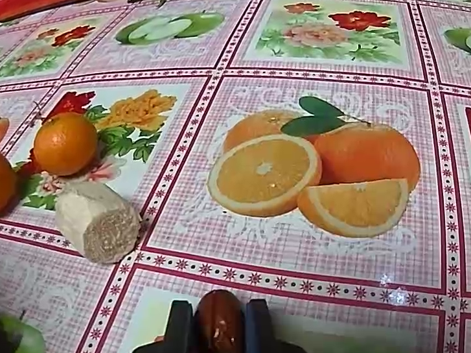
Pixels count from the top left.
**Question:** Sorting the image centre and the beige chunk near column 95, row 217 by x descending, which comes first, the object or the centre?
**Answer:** the centre

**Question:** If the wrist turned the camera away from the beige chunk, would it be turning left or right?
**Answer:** right

